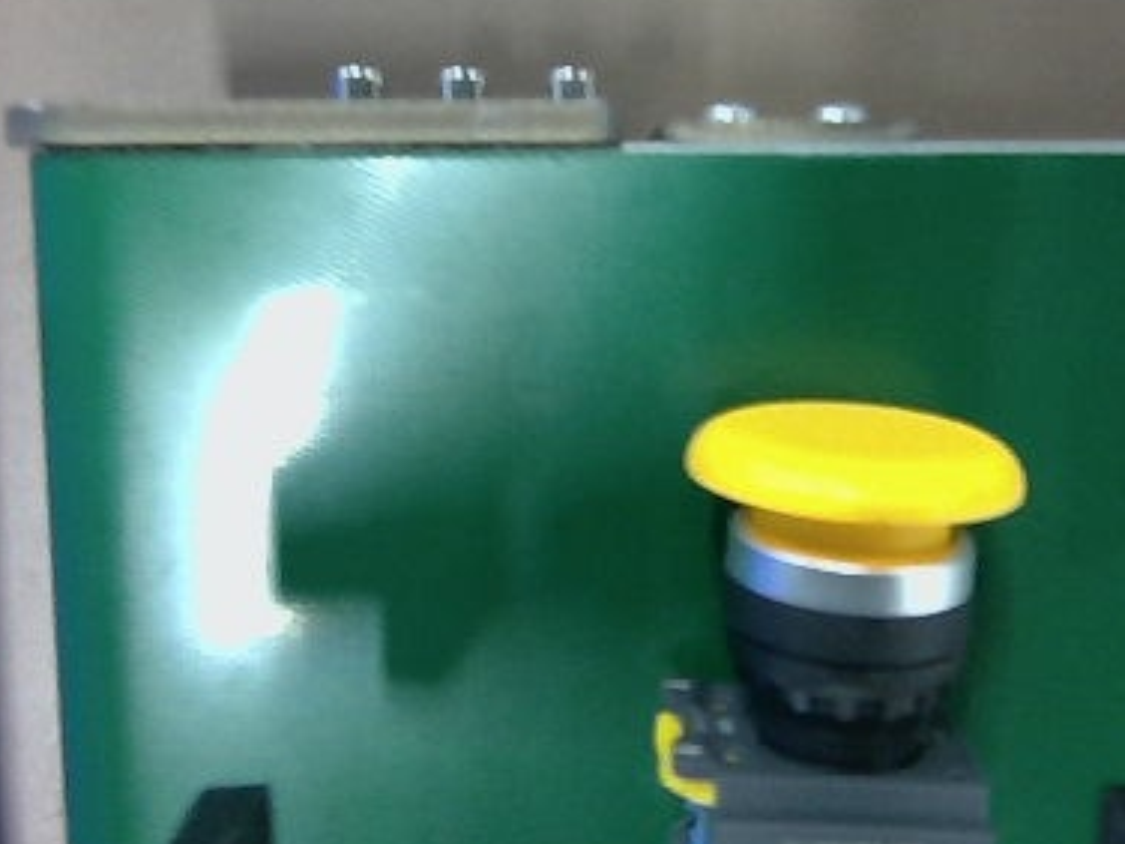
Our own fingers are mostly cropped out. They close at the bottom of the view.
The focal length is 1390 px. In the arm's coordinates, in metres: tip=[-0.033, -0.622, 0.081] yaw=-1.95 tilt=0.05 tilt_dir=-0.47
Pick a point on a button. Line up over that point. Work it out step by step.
Button: pixel (851, 585)
Going straight down, the gripper lands at: (689, 759)
Offset right in the picture ≈ 0.021 m
Offset up in the picture ≈ 0.023 m
Picture right, in the arm's axes = (cos(yaw), sin(yaw)) = (cos(-1.95), sin(-1.95)) = (-0.370, -0.929)
Picture up, in the arm's axes = (-sin(yaw), cos(yaw)) = (0.929, -0.370)
Move = offset right × picture right + offset up × picture up = 0.021 × (-0.370, -0.929) + 0.023 × (0.929, -0.370) = (0.014, -0.028) m
Goal = tip + move = (-0.033, -0.622) + (0.014, -0.028) = (-0.019, -0.650) m
Distance to move = √(0.014² + (-0.028)²) = 0.031 m
Lined up before the move (within 0.02 m)? 0.031 ≥ 0.02, so no
